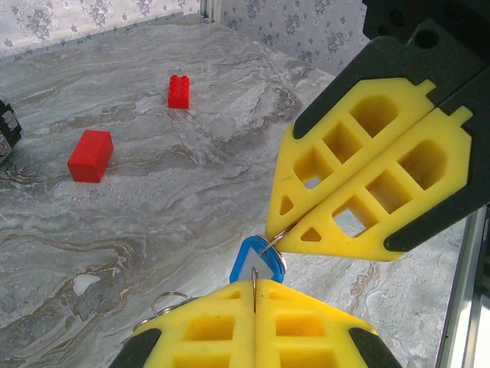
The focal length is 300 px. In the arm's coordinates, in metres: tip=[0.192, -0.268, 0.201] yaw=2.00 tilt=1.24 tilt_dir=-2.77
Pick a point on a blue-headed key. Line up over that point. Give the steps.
Blue-headed key: at (256, 261)
Where the gripper would land: below the picture
Error right in the picture ≈ 0.003 m
Error up in the picture ≈ 0.016 m
Picture right, in the arm's axes = (cos(yaw), sin(yaw)) = (cos(2.00), sin(2.00)) = (-0.416, 0.909)
Picture up, in the arm's axes = (-sin(yaw), cos(yaw)) = (-0.909, -0.416)
Move = error right × picture right + error up × picture up = 0.003 × (-0.416, 0.909) + 0.016 × (-0.909, -0.416) = (-0.016, -0.004) m
Target = tip + move = (0.192, -0.268) + (-0.016, -0.004) = (0.176, -0.272) m
Length of the move = √((-0.016)² + (-0.004)²) = 0.016 m
Lined up to begin with (within 0.02 m)? 0.016 < 0.02, so yes
